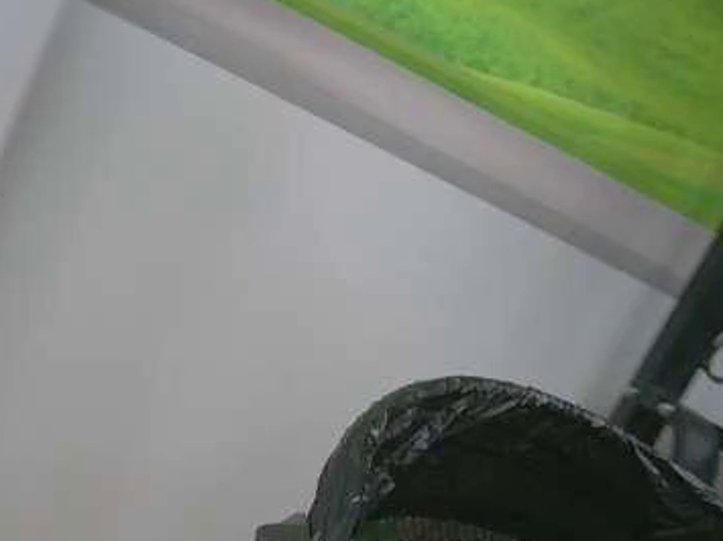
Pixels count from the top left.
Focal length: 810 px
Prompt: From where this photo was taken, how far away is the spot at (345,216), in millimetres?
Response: 856 mm

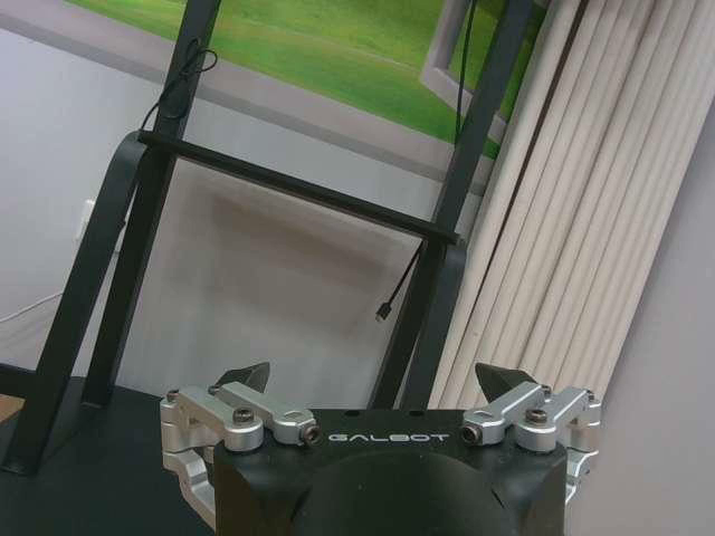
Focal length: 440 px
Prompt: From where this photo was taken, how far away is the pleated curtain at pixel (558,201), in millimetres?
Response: 829 mm

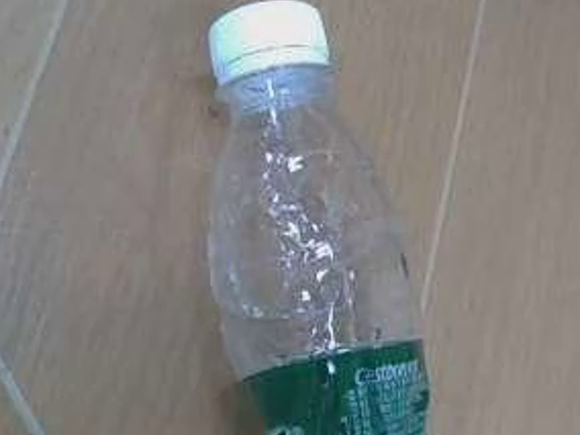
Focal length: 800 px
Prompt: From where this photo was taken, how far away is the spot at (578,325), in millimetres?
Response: 304 mm

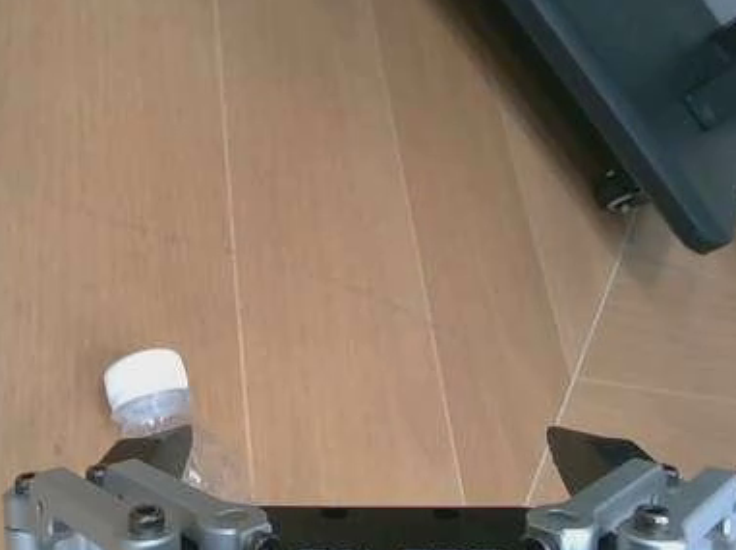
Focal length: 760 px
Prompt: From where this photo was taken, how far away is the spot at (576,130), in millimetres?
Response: 734 mm

